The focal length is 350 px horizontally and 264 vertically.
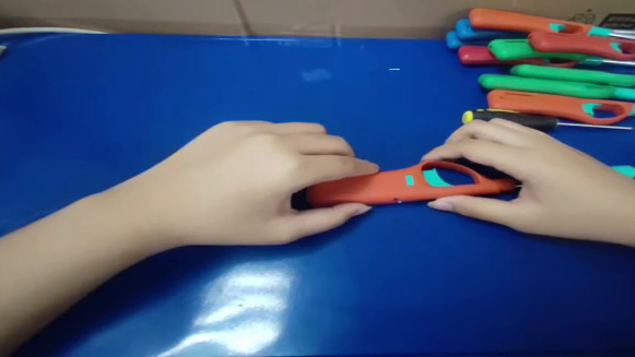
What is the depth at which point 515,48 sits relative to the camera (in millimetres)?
298

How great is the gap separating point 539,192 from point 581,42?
23.7 centimetres

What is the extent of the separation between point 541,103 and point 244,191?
0.901 feet

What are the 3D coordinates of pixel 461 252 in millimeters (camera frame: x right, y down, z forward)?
(101, 68, 246)

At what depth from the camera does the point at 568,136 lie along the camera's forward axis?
0.272m

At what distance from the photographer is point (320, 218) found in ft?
0.745

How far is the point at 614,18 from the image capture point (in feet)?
1.031

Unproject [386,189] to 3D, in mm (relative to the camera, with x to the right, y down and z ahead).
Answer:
(49, 10, 249)

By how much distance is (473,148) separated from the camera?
22.5 cm

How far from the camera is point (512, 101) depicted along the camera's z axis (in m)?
0.287

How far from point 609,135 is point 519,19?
0.584ft

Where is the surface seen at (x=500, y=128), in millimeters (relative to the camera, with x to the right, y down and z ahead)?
(133, -46, 232)

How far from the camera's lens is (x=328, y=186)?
249 mm

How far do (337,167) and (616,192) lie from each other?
16.4cm

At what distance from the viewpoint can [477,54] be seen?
0.326 metres

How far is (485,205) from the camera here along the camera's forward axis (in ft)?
0.752
